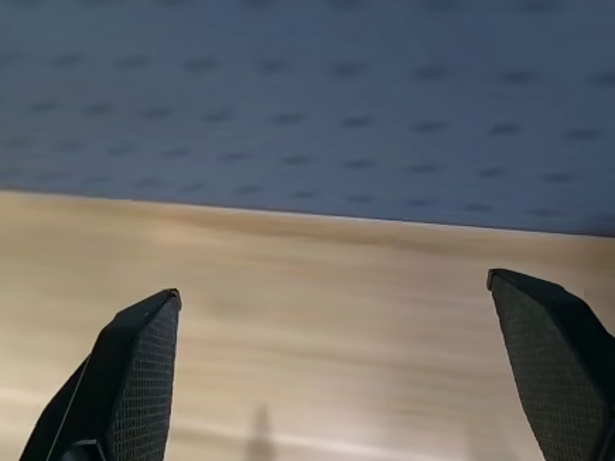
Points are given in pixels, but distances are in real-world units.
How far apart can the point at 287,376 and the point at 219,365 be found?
29 mm

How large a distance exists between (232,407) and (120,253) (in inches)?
3.64

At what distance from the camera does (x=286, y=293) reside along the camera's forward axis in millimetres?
244

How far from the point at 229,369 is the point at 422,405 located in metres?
0.079

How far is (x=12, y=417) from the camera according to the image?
8.91 inches

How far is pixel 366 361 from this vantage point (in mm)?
225

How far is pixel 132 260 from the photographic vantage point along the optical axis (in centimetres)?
25.8

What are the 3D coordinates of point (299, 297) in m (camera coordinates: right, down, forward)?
(-0.004, 0.029, 0.242)

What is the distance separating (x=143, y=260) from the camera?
258 mm

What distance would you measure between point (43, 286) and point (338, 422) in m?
0.150

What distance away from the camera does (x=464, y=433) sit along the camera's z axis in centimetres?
20.8

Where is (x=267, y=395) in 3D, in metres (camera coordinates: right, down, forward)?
(-0.016, 0.067, 0.222)

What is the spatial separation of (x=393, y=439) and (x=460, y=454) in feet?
0.083

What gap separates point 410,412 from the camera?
214 mm

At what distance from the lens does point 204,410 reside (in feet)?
0.727

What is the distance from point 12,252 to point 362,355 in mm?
176

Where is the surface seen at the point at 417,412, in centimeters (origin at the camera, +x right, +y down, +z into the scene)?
(4.3, 7.1, 21.3)

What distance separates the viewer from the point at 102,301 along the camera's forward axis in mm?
249
